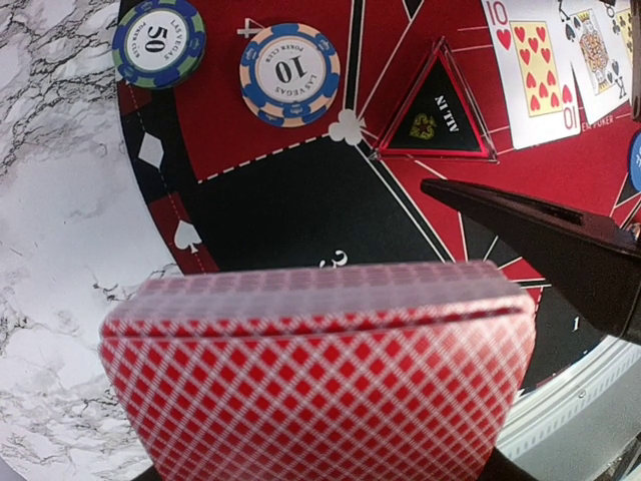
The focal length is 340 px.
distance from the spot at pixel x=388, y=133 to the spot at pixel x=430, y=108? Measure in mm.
25 mm
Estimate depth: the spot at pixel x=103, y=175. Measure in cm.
13.2 cm
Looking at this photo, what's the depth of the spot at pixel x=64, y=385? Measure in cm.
16.3 cm
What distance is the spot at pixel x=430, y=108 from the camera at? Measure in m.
0.145 m
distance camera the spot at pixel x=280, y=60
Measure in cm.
11.8 cm
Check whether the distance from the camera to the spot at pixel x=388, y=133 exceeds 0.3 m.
no
